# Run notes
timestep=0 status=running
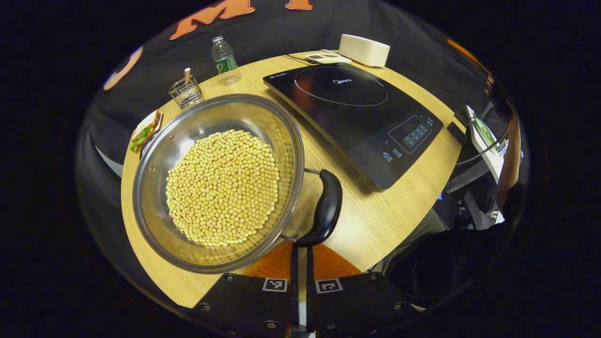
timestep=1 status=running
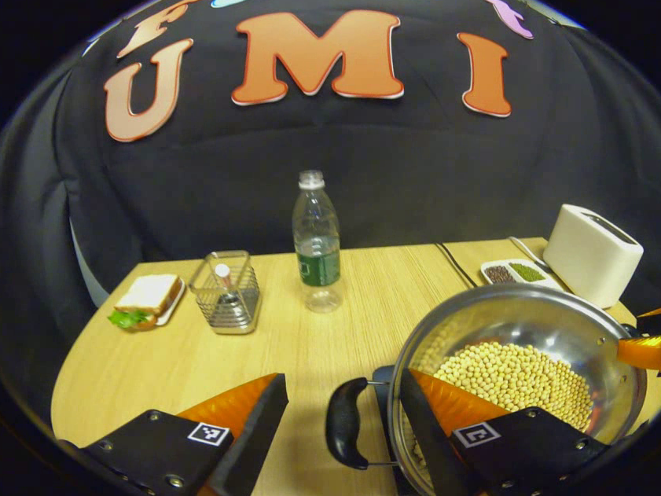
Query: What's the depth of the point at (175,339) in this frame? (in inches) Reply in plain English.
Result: The point at (175,339) appears at a camera distance of 10.8 inches.
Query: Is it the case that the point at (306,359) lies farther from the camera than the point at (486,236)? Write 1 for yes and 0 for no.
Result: 0
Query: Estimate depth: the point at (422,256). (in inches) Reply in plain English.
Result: The camera sees the point at (422,256) at a depth of 19.1 inches.
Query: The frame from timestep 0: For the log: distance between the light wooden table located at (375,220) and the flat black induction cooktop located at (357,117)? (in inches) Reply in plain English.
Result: Straight-line distance, the light wooden table located at (375,220) to the flat black induction cooktop located at (357,117): 6.7 inches.
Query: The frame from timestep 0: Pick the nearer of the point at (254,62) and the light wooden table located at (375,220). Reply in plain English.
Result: Of the point at (254,62) and the light wooden table located at (375,220), the camera is closer to the light wooden table located at (375,220).
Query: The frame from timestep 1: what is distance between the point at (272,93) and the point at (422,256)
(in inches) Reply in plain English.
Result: Going straight from the point at (272,93) to the point at (422,256) covers 18.0 inches.
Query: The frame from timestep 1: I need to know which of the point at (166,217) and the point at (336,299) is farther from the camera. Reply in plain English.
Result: As for the point at (166,217) and the point at (336,299), the farther away is the point at (166,217).
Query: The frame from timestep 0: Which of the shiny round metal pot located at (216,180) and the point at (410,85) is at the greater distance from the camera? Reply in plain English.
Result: Seen from the camera, of the shiny round metal pot located at (216,180) and the point at (410,85) the further one is the point at (410,85).
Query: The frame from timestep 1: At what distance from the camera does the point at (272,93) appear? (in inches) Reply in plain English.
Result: The scene depth at the point at (272,93) is 14.0 inches.
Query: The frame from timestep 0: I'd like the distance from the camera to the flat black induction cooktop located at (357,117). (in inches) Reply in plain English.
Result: The camera's distance to the flat black induction cooktop located at (357,117) comes out to 7.9 inches.
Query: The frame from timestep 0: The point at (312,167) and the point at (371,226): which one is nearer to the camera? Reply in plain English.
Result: In the depth comparison of the point at (312,167) and the point at (371,226), the closer one is the point at (371,226).
